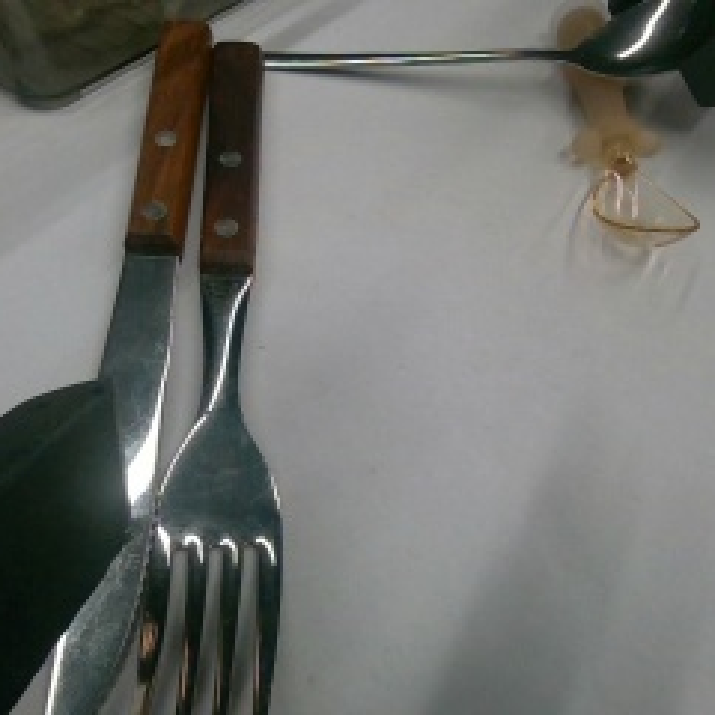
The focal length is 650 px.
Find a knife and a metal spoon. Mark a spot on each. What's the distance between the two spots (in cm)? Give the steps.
Knife: at (90, 650), depth ≈ 10.9 cm
Metal spoon: at (653, 37), depth ≈ 20.0 cm
Gap across the image ≈ 20.1 cm
Depth gap = 20.0 - 10.9 = 9.1 cm
Total distance = sqrt(gap across the image^2 + depth gap^2) = sqrt(20.1^2 + 9.1^2) = 22.1 cm
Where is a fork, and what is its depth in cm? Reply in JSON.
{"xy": [218, 528], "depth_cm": 12.3}
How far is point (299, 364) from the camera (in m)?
0.150
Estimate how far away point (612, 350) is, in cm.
16.4
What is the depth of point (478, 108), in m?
0.221
